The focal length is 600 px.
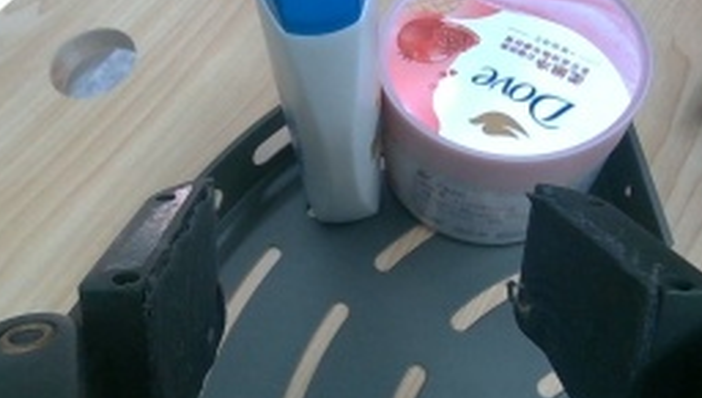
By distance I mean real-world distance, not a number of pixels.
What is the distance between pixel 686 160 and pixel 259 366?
0.684 feet

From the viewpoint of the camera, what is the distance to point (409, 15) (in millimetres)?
229

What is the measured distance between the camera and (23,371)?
6.1cm

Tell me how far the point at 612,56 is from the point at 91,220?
0.766 ft

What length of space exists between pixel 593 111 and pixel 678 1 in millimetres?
162

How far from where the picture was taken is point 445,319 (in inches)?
9.64

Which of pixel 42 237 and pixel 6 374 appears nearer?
pixel 6 374

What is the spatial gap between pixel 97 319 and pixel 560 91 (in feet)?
0.588

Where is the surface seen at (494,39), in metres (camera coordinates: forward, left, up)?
(0.219, -0.052, 0.057)

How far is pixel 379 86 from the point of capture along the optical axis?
19.7 cm

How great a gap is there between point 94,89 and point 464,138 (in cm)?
21.9

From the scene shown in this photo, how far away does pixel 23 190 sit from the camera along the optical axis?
0.953ft

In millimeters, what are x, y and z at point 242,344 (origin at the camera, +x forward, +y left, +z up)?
(245, 45, -61)

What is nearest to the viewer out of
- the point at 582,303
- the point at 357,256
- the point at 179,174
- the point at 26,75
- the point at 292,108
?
the point at 582,303

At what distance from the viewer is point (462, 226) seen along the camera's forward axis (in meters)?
0.245

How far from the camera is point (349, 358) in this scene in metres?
0.240

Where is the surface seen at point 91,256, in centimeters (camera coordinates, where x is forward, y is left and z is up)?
(27.0, 12.1, -2.7)

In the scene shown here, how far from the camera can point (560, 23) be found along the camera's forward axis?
22.1cm

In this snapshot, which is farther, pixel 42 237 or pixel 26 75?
pixel 26 75

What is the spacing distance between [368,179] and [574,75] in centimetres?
8.1

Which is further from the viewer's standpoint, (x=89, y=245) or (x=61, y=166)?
(x=61, y=166)

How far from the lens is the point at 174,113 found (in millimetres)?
306

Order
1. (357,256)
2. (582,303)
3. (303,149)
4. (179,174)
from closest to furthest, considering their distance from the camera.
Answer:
1. (582,303)
2. (303,149)
3. (357,256)
4. (179,174)
